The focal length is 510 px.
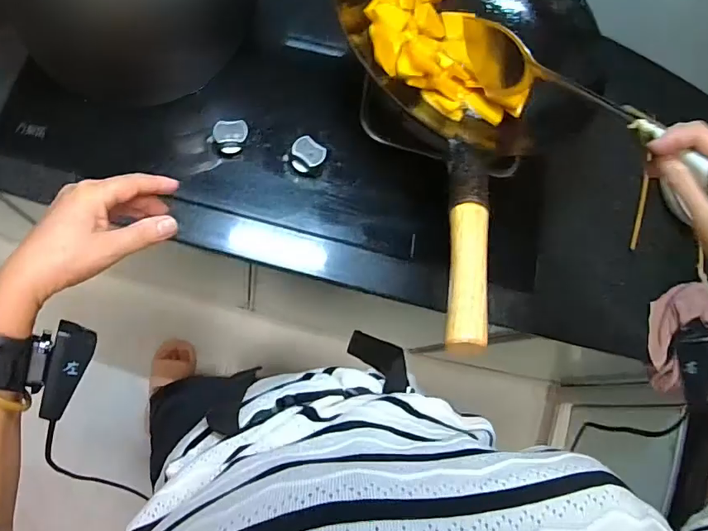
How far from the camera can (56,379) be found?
29.7 cm

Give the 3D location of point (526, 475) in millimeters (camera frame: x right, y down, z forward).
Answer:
(85, 96, 213)

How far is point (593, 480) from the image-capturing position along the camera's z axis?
8.29 inches

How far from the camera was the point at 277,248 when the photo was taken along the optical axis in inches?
52.36

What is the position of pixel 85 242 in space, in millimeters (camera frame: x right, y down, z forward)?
(-164, -12, 282)

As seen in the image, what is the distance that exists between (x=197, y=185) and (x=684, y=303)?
0.72 metres

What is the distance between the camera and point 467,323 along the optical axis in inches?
15.21

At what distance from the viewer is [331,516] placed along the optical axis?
17.9 cm

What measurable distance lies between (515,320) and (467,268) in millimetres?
312

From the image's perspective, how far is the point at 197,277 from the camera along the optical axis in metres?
1.10

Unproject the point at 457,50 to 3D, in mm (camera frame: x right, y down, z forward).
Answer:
(147, -268, 611)

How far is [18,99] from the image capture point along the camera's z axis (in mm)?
542

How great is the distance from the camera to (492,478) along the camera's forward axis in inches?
8.35

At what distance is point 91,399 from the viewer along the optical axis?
110.1 centimetres
